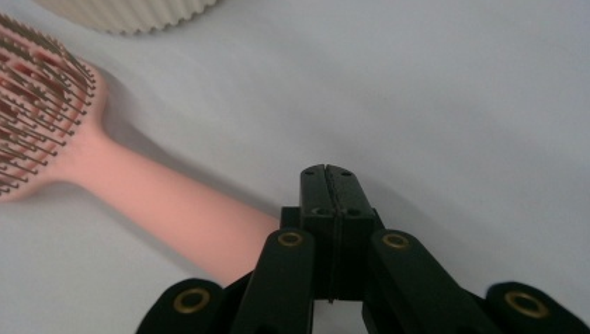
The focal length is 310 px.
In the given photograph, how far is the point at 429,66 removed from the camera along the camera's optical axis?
0.490ft

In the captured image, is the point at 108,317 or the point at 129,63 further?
the point at 129,63

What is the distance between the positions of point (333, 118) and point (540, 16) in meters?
0.123

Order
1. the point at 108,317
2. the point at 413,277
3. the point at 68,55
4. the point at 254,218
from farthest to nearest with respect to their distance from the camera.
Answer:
the point at 68,55, the point at 108,317, the point at 254,218, the point at 413,277

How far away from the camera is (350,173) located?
9.5 centimetres

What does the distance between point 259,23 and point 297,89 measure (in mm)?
44

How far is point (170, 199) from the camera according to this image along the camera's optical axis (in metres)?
0.121

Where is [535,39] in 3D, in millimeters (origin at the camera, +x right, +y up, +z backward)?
(121, 64, -152)

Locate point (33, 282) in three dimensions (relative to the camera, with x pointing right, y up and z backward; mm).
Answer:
(-105, -46, -121)

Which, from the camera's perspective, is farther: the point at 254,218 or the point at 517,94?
the point at 517,94

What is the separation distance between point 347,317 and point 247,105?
0.098 metres

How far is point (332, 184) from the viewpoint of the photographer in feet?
0.297

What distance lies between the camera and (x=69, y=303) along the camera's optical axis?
0.119 meters

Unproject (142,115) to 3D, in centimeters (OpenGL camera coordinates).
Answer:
(-7.2, 2.4, -14.3)

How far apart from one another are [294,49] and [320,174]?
0.085m

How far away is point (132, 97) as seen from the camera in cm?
14.6

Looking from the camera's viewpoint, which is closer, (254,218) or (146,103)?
(254,218)

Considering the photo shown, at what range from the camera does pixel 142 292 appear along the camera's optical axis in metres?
0.120

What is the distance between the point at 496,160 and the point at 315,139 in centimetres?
8.0

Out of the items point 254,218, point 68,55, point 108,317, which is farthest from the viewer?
point 68,55

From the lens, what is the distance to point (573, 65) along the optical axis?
14.7 cm

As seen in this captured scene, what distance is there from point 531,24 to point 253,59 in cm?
14.3

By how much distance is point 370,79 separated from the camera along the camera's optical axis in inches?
5.83
